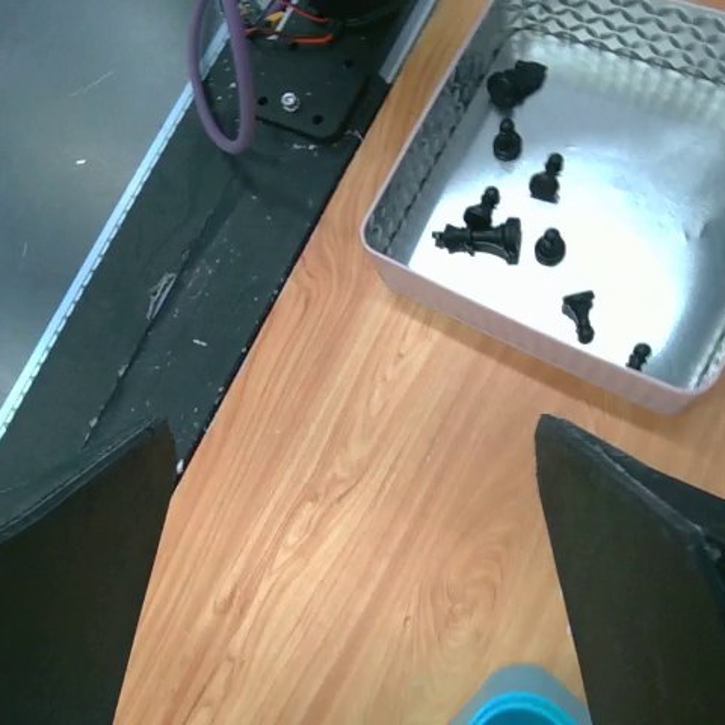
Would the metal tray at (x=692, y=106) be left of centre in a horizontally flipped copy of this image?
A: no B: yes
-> B: yes
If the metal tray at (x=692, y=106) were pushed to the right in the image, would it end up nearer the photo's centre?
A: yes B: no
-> B: no
